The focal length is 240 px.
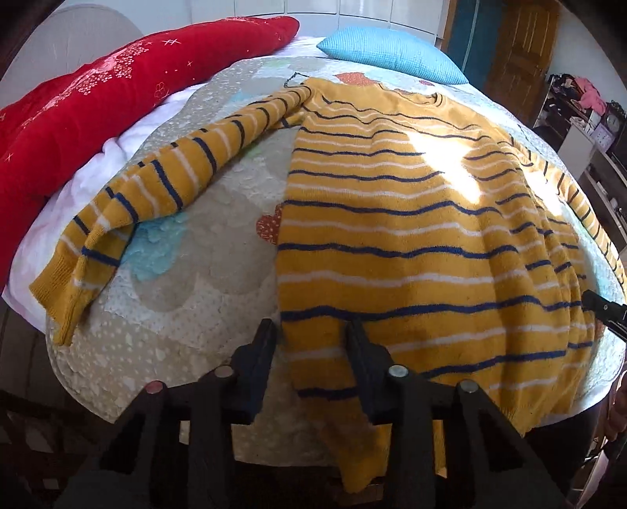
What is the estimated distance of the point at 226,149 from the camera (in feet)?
0.592

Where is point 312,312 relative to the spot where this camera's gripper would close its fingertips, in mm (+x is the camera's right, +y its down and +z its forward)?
(1, -9, -8)

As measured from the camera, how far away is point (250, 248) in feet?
0.499

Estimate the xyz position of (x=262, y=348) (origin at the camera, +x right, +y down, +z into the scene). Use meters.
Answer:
(-0.020, 0.036, 0.094)

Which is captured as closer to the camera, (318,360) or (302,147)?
(318,360)

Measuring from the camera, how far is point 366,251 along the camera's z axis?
0.475 ft

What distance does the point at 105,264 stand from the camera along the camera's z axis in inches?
4.74

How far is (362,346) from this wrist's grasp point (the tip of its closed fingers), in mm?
42

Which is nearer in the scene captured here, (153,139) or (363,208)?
(363,208)

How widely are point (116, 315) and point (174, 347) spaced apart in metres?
0.053

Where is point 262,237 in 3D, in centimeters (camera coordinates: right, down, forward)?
(-3.2, -1.7, 15.8)

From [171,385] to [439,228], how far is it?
204 mm

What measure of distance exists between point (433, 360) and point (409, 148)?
199 millimetres

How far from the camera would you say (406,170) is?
0.637ft

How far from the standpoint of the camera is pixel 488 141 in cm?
22.8

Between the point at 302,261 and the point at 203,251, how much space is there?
6.7cm

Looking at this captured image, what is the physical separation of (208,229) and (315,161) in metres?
0.112

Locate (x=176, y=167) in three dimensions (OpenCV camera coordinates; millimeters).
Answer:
(-102, -72, 152)

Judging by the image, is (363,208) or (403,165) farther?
(403,165)

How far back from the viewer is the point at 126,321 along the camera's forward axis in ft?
0.395

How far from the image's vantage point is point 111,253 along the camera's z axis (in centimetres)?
12.5

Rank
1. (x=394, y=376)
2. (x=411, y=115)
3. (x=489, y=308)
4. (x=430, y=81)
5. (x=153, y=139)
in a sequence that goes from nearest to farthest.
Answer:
(x=394, y=376) < (x=489, y=308) < (x=153, y=139) < (x=411, y=115) < (x=430, y=81)

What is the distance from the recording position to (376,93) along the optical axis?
1.050ft

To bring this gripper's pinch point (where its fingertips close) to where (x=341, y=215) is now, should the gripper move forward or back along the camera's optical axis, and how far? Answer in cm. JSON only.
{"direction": "forward", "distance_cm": 3.2}

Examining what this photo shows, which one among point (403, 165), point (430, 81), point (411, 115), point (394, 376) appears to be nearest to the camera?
point (394, 376)

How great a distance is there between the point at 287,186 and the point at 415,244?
0.105m

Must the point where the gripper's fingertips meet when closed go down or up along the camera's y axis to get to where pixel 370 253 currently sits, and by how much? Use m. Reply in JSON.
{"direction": "up", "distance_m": 0.040}
